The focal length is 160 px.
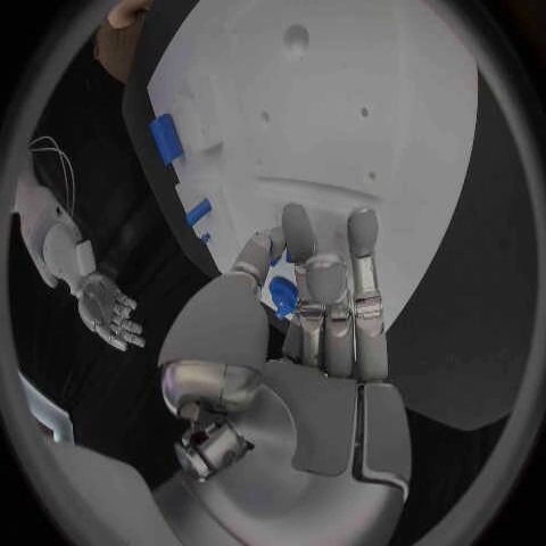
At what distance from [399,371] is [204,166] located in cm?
37.6

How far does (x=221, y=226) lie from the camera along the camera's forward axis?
0.685ft

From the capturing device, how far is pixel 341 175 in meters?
0.086

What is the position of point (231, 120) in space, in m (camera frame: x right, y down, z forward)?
(-0.040, -0.112, 0.110)

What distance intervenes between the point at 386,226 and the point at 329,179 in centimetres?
4.9

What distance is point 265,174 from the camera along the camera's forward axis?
0.119 m

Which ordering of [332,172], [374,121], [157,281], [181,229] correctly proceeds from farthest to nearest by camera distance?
1. [157,281]
2. [181,229]
3. [332,172]
4. [374,121]

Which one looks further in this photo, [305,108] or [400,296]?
[400,296]

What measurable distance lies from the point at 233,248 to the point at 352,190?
180 mm

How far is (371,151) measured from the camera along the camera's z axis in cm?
6.8

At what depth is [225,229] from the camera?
208mm

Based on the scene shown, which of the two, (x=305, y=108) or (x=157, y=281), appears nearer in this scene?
(x=305, y=108)

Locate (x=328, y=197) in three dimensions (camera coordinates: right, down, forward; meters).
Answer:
(0.039, -0.045, 0.104)

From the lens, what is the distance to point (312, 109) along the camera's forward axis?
0.072m

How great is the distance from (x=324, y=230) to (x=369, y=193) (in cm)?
4.3

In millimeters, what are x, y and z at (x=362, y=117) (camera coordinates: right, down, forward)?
(48, -70, 60)

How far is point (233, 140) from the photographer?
122 millimetres

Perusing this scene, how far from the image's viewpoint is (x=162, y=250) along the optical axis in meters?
1.046

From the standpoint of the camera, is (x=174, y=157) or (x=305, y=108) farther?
(x=174, y=157)

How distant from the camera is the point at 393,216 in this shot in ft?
0.277

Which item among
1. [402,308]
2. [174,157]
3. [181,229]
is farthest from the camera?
[181,229]

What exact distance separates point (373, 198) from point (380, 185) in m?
0.012

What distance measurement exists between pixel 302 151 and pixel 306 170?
1.1 centimetres
